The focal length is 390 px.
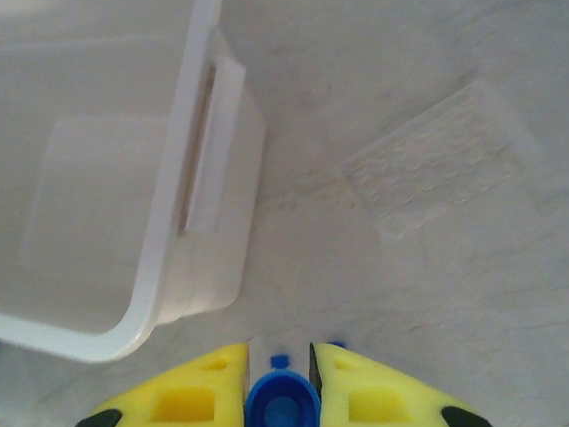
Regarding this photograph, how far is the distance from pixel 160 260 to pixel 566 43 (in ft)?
1.18

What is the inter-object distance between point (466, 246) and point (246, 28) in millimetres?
309

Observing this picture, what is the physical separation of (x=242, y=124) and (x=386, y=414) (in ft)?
0.90

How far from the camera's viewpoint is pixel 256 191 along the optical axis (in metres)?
0.37

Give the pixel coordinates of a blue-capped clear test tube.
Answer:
(281, 412)

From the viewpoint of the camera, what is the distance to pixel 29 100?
0.42m

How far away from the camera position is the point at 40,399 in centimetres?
39.0

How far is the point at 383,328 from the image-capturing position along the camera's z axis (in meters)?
0.32

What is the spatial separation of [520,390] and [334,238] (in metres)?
0.17

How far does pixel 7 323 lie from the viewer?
0.680 ft

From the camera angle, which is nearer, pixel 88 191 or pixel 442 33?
pixel 442 33

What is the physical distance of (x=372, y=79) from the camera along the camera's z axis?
1.201ft

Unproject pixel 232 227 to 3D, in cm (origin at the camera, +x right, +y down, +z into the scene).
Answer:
(-4.2, 1.1, 31.4)

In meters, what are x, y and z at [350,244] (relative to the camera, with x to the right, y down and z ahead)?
(0.056, 0.027, 0.338)

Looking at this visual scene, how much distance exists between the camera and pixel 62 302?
40.8cm

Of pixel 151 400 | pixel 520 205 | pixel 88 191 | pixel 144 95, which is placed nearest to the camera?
pixel 151 400

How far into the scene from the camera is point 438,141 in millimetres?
337

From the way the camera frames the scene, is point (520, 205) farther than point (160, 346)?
No
